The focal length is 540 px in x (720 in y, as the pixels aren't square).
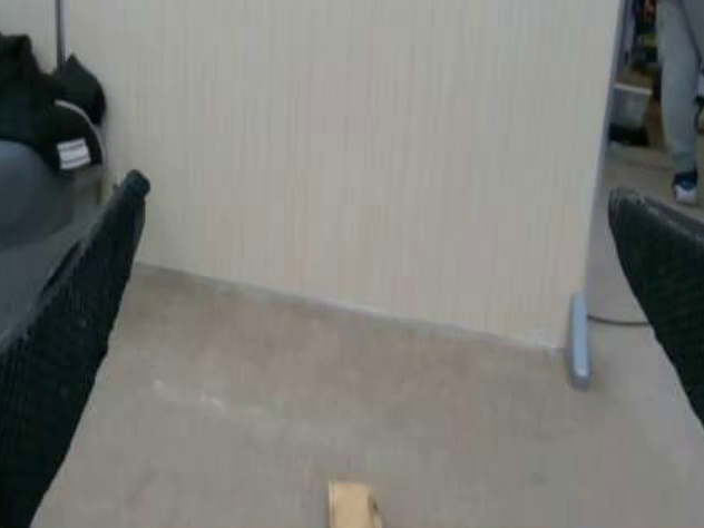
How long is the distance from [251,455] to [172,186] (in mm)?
655

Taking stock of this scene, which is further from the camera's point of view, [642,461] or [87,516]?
[642,461]

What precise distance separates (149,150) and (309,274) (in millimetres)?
455

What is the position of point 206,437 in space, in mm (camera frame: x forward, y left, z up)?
(898, 238, -212)

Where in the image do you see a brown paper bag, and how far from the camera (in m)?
(353, 519), 0.723 m

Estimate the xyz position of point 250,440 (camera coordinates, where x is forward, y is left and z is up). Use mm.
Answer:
(904, 168, -217)

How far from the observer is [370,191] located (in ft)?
4.125

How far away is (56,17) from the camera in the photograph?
1.276m

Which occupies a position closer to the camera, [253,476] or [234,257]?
[253,476]

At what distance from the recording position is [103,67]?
4.228ft

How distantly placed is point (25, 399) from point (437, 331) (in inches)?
48.59

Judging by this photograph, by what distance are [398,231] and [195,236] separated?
1.661 feet

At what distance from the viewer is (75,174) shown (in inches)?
47.37

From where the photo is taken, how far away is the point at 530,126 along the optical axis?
1171 mm

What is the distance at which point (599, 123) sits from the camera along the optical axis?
1.147 metres

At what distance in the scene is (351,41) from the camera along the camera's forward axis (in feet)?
3.894

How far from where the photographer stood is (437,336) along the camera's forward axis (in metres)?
1.261

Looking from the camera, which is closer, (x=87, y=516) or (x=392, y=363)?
(x=87, y=516)
